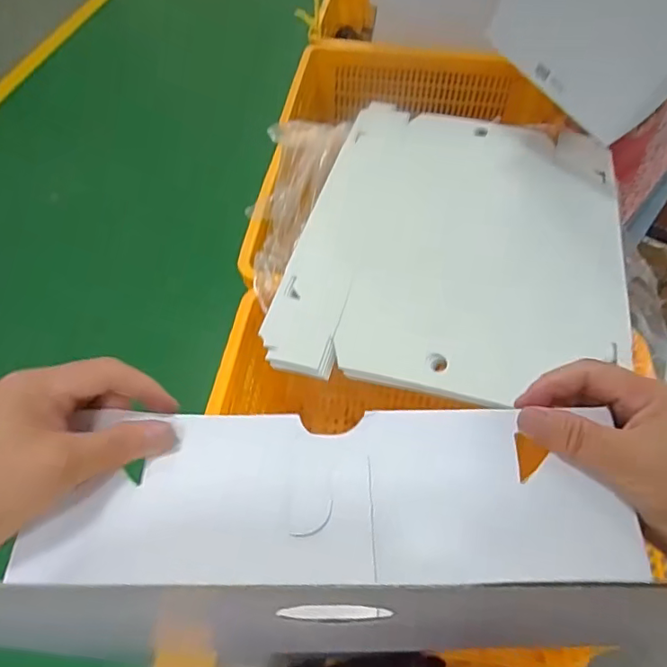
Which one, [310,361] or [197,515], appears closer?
[197,515]

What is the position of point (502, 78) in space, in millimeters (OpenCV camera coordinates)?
(448, -674, 1418)

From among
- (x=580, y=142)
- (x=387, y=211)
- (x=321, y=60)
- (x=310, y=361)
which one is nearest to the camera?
(x=310, y=361)

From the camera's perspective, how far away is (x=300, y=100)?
138.7cm

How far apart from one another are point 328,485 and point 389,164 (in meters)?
0.896

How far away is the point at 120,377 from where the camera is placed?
0.923 ft

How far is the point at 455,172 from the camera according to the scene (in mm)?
1063

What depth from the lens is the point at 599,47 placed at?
83.6 cm

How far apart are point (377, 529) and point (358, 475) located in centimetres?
2.8

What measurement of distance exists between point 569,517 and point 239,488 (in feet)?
0.546

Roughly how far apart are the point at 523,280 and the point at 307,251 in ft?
1.185

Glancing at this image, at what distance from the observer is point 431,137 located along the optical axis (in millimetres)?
1119

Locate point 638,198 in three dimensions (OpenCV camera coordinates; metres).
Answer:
(0.663, -0.294, 1.163)

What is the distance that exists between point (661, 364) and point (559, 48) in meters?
0.540

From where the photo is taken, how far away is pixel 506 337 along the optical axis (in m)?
0.797

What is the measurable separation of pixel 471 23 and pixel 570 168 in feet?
2.046

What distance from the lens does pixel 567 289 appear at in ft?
2.843

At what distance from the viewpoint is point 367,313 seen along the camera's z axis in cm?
81.0

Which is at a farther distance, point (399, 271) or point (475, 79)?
point (475, 79)

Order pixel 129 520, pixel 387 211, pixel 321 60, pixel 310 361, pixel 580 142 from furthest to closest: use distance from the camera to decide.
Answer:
pixel 321 60 → pixel 580 142 → pixel 387 211 → pixel 310 361 → pixel 129 520

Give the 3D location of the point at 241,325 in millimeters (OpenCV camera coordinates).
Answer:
(-138, -11, 808)

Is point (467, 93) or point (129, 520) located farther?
point (467, 93)

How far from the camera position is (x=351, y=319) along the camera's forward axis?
0.796 metres
